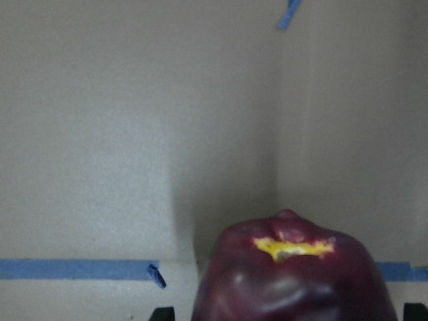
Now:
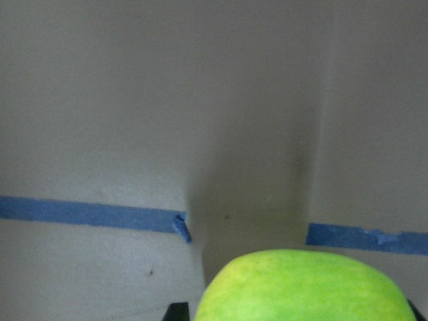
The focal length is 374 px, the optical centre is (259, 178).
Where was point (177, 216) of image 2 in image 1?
[150, 266]
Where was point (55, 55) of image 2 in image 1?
[14, 125]
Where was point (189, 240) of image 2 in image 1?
[164, 286]
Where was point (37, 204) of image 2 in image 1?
[14, 264]
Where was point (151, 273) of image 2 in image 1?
[131, 318]
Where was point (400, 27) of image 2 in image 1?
[347, 76]
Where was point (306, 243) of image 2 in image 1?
hidden
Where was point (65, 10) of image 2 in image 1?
[19, 82]
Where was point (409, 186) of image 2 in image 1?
[368, 221]
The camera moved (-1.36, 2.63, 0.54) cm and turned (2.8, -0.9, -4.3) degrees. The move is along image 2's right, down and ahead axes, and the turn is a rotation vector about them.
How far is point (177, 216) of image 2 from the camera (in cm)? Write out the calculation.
In image 1: (150, 266)
Lens distortion: small
Without the rotation = (150, 266) rotated by (-2.8, 0.9, 4.3) degrees = (148, 277)
Parallax in y = 277 - 216 = 61 px
Pixels from centre = 277 - 178 = 99 px
Depth = (focal length * move down - pixels from centre * move ahead) / parallax = (374 * 2.63 - 99 * 0.54) / 61 = (983.62 - 53.46) / 61 = 930.16 / 61 = 15.2 cm
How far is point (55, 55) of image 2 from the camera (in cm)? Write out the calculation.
In image 1: (14, 125)
Lens distortion: small
Without the rotation = (14, 125) rotated by (-2.8, 0.9, 4.3) degrees = (28, 126)
Parallax in y = 126 - 55 = 71 px
Pixels from centre = 126 - 178 = -52 px
Depth = (focal length * move down - pixels from centre * move ahead) / parallax = (374 * 2.63 - (-52) * 0.54) / 71 = (983.62 - (-28.08)) / 71 = 1011.7 / 71 = 14.2 cm
